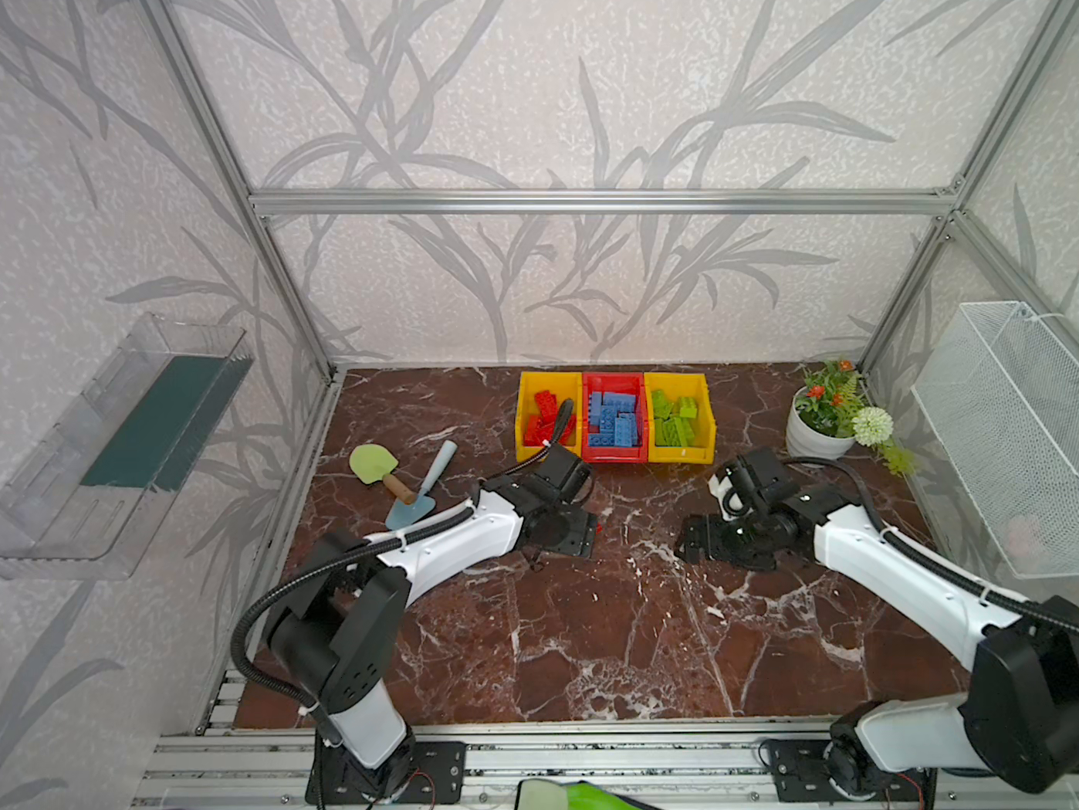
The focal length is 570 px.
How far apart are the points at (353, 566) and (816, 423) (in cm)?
82.9
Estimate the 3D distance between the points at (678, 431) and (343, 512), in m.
0.627
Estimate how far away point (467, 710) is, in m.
0.806
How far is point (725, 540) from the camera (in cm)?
76.1
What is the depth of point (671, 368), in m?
1.233
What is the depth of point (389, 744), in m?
0.628
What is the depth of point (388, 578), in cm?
46.7
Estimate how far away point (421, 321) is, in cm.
118.4
